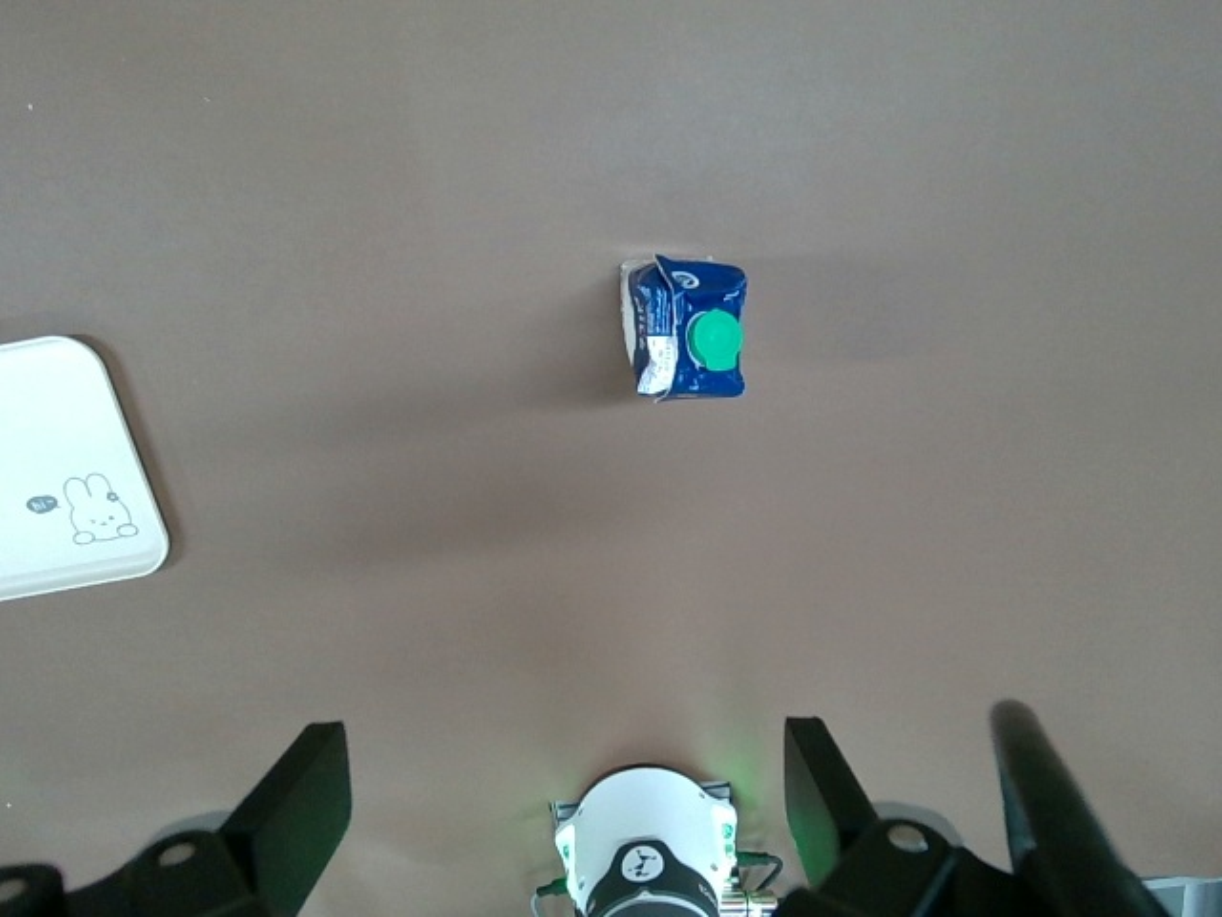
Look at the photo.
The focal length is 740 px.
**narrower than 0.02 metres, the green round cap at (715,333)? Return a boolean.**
False

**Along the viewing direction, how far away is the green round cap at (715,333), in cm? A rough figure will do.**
That's 43 centimetres.

